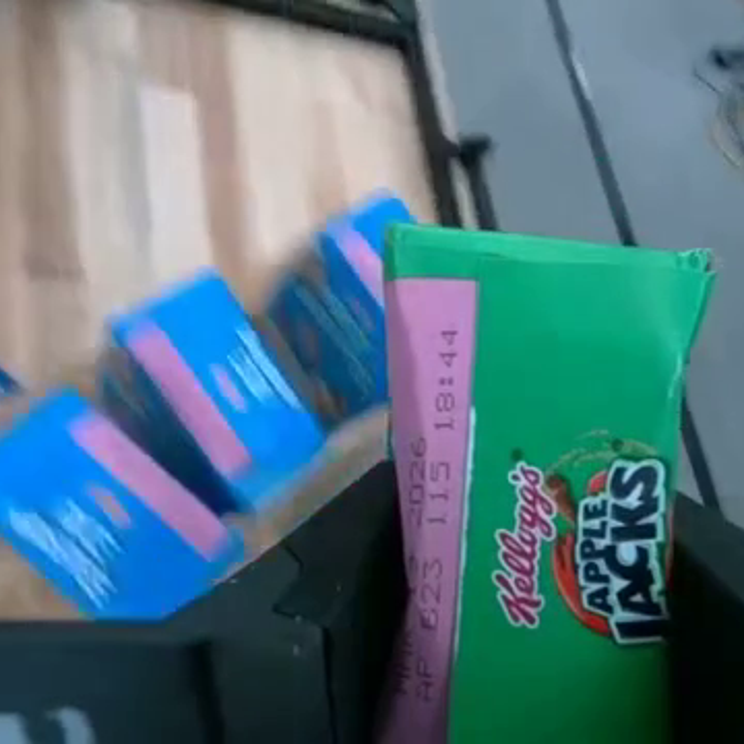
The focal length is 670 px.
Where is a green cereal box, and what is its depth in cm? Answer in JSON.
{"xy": [538, 327], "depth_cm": 7.6}
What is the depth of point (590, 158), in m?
2.275
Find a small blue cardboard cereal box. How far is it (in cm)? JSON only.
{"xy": [129, 546], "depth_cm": 18.1}
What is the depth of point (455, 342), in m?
0.077
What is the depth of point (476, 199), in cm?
69.9
